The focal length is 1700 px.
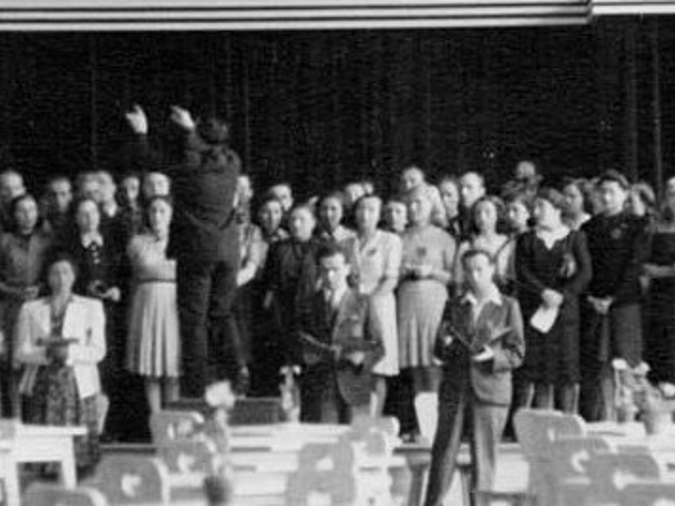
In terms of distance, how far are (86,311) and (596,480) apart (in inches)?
217

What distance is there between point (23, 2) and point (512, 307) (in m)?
6.16

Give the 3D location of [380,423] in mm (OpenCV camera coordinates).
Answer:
(189, 757, 7563)

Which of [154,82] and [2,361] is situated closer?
[2,361]

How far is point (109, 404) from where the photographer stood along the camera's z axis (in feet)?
34.9

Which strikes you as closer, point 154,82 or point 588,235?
point 588,235

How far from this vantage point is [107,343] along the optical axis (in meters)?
10.7

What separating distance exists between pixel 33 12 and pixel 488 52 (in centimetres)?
356

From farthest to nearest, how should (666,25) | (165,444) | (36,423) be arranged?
(666,25), (36,423), (165,444)

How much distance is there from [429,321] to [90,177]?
261 cm

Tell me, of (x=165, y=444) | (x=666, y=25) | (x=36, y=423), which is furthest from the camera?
(x=666, y=25)

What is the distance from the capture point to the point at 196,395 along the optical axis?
10.2m

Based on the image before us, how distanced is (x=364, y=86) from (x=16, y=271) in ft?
12.8

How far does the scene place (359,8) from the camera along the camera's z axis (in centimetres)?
1315

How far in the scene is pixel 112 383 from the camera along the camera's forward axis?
10719 mm

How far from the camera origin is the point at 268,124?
44.4 feet

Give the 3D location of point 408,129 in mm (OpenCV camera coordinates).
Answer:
(561, -972, 13449)

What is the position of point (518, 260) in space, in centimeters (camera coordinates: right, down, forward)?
(111, 5, 1048)

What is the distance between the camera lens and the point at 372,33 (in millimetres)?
13476

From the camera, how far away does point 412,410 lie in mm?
10838

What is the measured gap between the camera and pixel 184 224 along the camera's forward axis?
9.83m

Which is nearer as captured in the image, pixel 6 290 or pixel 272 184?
pixel 6 290

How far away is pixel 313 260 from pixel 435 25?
10.9 ft
